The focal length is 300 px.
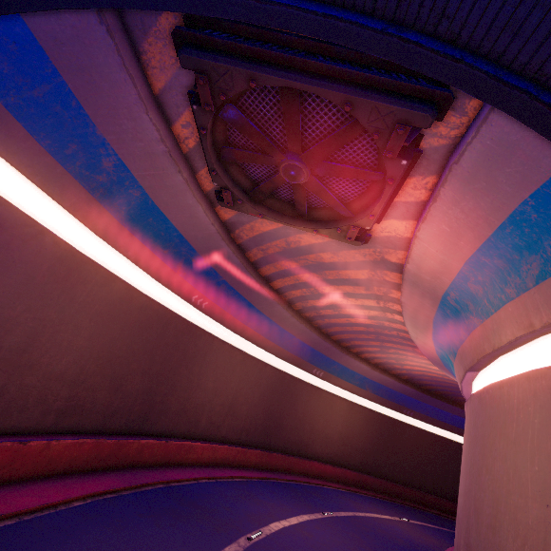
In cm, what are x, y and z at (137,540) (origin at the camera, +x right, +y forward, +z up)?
(-428, 928, -822)

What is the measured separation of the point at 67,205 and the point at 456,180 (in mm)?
11252

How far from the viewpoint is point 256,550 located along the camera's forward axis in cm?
1114

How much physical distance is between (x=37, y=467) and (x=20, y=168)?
9949mm

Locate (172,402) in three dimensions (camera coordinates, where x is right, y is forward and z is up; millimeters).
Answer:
(-5902, 17316, -7289)

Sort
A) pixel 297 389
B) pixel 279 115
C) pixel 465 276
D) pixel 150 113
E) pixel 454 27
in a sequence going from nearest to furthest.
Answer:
pixel 454 27 → pixel 279 115 → pixel 150 113 → pixel 465 276 → pixel 297 389

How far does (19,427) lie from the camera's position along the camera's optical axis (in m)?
10.3

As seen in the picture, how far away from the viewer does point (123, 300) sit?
13481 mm

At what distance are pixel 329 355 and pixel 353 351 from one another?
7.79 feet

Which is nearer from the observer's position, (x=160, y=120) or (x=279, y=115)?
(x=279, y=115)

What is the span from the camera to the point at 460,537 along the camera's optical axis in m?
9.99

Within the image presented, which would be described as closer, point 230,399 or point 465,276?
point 465,276

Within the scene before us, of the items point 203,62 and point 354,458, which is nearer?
point 203,62

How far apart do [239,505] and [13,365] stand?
39.4ft

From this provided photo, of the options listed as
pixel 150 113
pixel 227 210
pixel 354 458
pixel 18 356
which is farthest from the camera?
pixel 354 458

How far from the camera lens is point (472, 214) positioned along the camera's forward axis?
7.42m

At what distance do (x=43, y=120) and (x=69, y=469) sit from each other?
12.4m

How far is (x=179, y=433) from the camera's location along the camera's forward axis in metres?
18.0

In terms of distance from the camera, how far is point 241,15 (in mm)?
5832

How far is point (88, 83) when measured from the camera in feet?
25.1

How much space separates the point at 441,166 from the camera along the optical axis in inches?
300

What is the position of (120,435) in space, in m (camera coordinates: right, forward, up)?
(-7.38, 14.35, -7.63)

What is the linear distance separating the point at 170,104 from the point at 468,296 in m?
10.8
